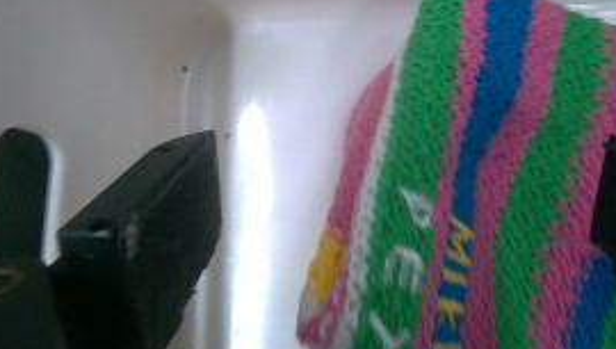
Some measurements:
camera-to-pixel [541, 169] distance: 12.6 cm.
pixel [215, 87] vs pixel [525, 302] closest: Pixel [525, 302].
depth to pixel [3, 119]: 11.0 cm.
